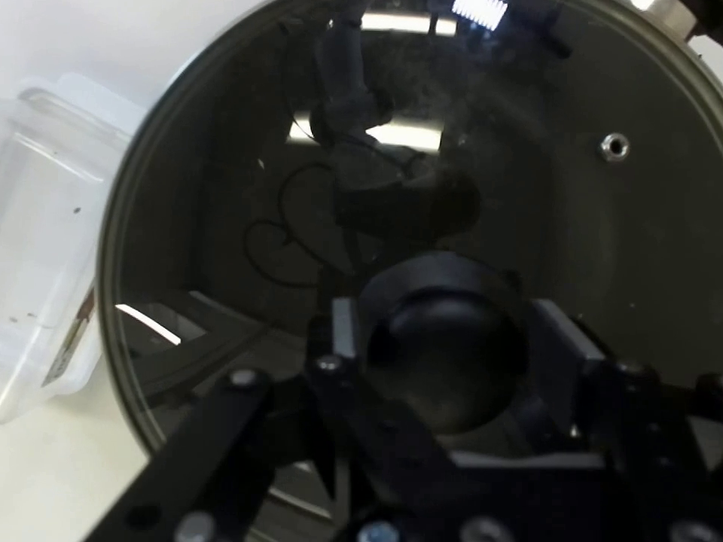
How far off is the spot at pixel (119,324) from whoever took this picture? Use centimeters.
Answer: The spot at pixel (119,324) sits about 20.6 centimeters away.
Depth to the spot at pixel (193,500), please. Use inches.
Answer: Close to 3.3 inches.
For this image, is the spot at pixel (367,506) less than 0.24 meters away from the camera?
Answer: Yes
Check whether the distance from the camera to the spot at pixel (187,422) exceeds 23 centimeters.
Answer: No
